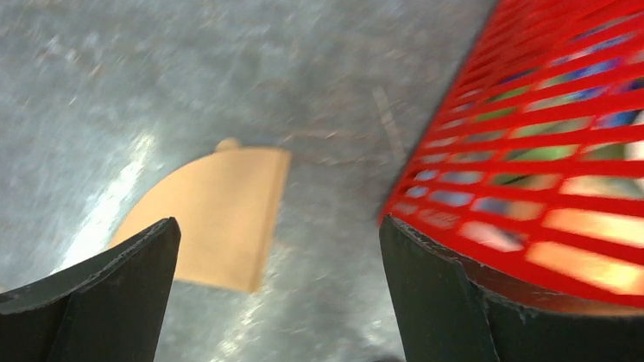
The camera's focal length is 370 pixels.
how far forward along the gripper's axis is the red plastic lattice basket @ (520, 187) relative to the finger tips
In cm, please.
2.8 centimetres.
Which side of the fingers is the red plastic lattice basket on, and how far over (cm)?
Right: 11.4 centimetres.
